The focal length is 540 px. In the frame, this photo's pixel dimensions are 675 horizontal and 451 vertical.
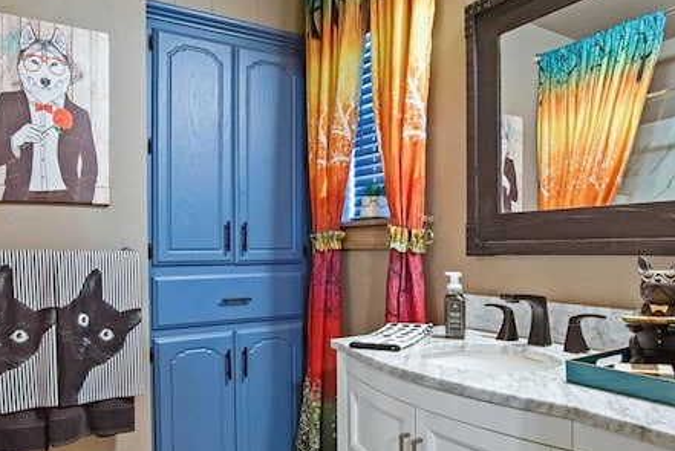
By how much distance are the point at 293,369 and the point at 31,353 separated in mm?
1177

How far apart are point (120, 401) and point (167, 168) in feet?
3.25

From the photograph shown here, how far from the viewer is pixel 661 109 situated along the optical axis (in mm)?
1308

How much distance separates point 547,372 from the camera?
120cm

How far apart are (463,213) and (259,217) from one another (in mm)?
1103

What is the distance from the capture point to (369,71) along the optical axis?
2.38 metres

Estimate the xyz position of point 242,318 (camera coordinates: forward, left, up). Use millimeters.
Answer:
(2585, 443, -444)

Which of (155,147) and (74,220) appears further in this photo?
(155,147)

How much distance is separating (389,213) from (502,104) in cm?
61

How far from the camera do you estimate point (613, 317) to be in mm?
1354

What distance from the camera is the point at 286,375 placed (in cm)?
268

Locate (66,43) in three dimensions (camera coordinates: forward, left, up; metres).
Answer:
(2.06, 0.96, 0.64)

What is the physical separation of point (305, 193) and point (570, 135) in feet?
4.89

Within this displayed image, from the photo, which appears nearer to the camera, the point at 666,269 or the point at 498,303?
the point at 666,269

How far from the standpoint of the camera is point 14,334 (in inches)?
73.1

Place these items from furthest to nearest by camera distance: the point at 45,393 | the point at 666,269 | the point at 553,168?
1. the point at 45,393
2. the point at 553,168
3. the point at 666,269

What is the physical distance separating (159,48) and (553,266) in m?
1.88

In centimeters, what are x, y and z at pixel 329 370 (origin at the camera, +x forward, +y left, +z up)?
(236, 3, -64)

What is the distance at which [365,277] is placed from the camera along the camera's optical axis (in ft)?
8.06

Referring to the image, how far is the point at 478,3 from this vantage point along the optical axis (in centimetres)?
186

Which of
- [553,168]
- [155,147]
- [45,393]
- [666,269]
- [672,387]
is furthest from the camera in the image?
[155,147]

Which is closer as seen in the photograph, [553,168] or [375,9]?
[553,168]

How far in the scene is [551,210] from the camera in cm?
158
